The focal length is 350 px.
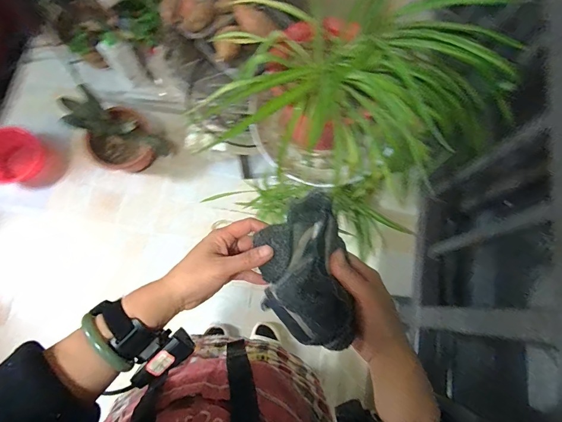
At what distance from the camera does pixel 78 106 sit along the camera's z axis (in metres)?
1.255

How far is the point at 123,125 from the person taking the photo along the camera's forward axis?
131.0cm

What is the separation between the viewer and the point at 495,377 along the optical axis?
0.697 m

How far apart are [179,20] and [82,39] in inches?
25.02

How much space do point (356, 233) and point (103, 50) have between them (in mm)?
1173

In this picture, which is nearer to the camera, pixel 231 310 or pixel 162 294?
pixel 162 294

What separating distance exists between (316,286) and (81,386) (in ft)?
0.799

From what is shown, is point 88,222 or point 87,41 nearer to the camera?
point 87,41

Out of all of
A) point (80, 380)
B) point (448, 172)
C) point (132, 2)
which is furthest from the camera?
point (132, 2)

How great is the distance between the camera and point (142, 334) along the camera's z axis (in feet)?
1.196

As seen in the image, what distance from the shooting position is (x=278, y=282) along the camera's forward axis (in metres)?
0.388

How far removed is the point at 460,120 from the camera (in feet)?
2.116

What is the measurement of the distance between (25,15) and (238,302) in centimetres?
156.4

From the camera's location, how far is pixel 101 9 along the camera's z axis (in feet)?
4.409

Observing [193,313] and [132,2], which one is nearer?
[132,2]

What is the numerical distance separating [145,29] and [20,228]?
38.72 inches

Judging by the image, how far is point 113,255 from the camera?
5.120ft

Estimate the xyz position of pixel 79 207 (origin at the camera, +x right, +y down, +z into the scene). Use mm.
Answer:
(-885, -17, 1525)

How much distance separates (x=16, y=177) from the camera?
1.472 m

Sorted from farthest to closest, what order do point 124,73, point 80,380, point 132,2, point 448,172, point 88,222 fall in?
1. point 88,222
2. point 124,73
3. point 132,2
4. point 448,172
5. point 80,380

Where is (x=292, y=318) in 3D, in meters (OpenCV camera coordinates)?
(0.012, 0.115, 0.374)

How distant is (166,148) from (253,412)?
4.389 feet

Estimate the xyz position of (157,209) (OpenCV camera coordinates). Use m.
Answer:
(-0.542, -0.007, 1.529)
